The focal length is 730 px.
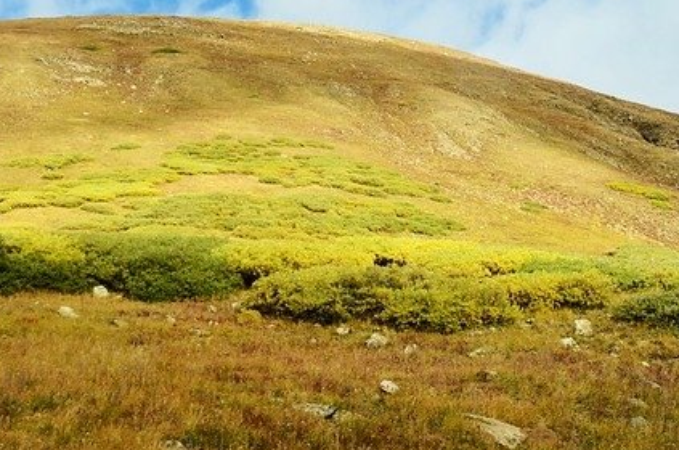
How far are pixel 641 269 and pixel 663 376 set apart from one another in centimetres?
1032

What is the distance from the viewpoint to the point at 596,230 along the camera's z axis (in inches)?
1596

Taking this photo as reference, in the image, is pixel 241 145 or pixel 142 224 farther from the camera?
pixel 241 145

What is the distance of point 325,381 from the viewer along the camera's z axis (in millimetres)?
11443

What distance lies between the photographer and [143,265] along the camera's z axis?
19869 mm

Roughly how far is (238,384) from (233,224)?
62.6ft

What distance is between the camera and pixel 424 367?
1325cm

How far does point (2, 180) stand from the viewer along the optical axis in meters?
37.4

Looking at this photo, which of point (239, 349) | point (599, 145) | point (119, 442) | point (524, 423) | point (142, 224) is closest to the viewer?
point (119, 442)

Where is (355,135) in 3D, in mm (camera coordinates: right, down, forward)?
(1066, -6533, 54098)

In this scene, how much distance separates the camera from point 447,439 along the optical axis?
30.1 feet

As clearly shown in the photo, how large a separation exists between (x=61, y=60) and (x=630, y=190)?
1859 inches

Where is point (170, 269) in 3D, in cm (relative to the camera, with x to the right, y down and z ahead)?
(-473, 124, 2006)

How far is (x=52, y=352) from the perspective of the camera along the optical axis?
38.3 feet

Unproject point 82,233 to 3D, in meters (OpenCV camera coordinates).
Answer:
(-8.00, 0.28, 21.99)

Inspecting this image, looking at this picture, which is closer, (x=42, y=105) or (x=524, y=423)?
(x=524, y=423)

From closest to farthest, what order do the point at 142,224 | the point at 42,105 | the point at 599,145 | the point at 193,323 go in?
the point at 193,323
the point at 142,224
the point at 42,105
the point at 599,145

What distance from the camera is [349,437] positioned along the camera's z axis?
29.5ft

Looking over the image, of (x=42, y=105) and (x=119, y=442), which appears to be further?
(x=42, y=105)

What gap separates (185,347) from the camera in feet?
43.4

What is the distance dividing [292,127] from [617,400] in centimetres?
4367

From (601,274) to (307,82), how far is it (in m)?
47.8

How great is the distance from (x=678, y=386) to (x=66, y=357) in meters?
10.1
